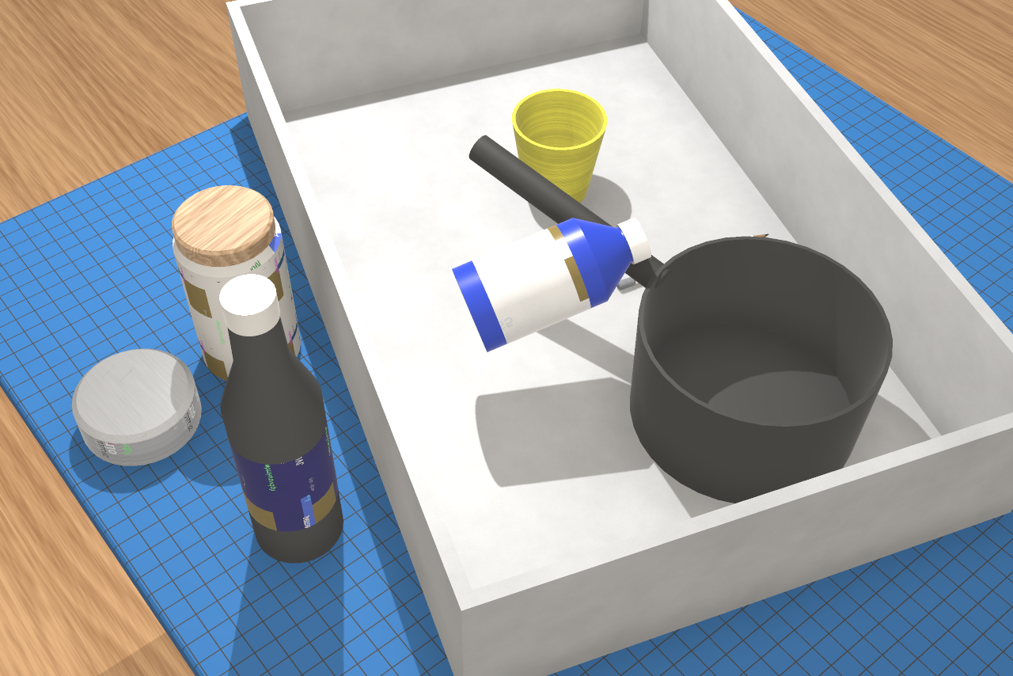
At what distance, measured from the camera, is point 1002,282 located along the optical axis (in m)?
0.976

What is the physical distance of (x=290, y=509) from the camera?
75.1 cm

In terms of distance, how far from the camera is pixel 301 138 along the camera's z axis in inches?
42.43

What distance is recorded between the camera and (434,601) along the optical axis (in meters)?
0.747

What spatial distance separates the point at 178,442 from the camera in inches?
33.46

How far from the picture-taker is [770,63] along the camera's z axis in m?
0.965

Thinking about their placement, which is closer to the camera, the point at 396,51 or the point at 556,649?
the point at 556,649

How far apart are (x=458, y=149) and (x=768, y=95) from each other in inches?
10.76

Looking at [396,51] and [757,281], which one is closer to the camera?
[757,281]

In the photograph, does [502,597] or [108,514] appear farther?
[108,514]

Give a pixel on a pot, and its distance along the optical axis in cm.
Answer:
(739,352), 91.5 cm

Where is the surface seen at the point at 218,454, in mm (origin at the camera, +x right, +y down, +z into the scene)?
(-205, 83, 857)

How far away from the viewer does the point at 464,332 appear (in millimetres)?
930

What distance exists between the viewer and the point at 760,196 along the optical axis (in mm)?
1035

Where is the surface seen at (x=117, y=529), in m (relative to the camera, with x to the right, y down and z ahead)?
(-0.263, 0.130, 0.816)

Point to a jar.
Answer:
(223, 252)

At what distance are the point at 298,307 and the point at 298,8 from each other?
27.0cm

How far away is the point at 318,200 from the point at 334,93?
135 mm

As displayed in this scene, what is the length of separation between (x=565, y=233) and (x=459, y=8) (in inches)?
14.36
